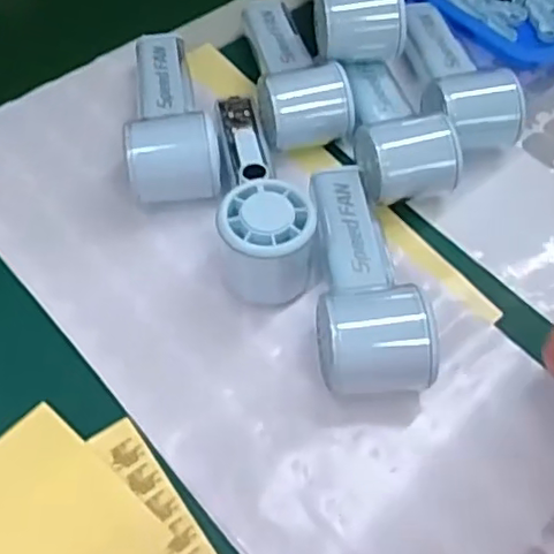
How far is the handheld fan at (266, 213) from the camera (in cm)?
44.7
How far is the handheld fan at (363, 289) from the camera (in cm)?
41.5
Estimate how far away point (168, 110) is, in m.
0.458
